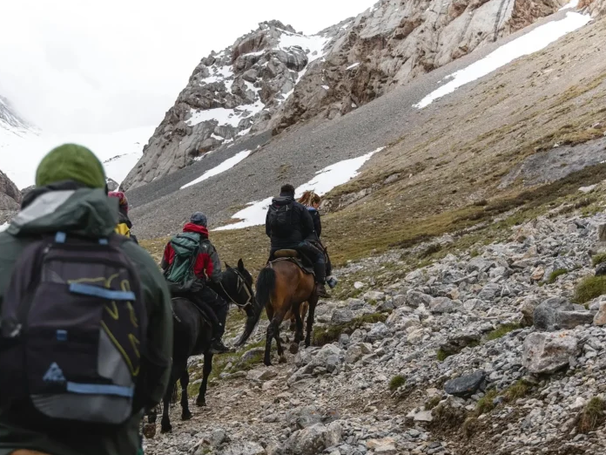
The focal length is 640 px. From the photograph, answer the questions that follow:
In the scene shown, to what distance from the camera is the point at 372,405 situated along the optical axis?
1033 cm

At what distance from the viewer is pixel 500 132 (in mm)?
65135

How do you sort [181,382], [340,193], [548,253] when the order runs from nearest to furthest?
[181,382] → [548,253] → [340,193]

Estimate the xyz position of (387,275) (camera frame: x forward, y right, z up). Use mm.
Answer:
(22508, 2930, -1701)

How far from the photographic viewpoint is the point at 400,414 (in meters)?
9.63

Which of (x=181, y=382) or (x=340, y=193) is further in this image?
(x=340, y=193)

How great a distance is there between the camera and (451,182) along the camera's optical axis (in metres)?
50.4

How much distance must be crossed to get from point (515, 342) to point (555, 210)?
13324mm

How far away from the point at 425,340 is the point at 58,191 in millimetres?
9952

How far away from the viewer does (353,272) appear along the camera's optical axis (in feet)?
89.1

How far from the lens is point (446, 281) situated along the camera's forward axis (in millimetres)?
16611

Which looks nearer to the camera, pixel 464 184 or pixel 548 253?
pixel 548 253

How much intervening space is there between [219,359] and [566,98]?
59395 millimetres

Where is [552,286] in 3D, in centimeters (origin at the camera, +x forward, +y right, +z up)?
(1332, 508, -121)

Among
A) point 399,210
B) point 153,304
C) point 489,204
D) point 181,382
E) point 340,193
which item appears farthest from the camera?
point 340,193

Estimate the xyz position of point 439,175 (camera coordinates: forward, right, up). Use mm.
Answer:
(56313, 11767, 4461)

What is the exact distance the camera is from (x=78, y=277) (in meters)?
3.39

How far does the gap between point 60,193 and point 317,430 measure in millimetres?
6082

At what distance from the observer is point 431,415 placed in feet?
29.9

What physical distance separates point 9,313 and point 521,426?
6.43 m

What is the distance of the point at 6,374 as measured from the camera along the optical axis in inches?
129

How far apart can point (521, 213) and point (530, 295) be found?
47.3ft
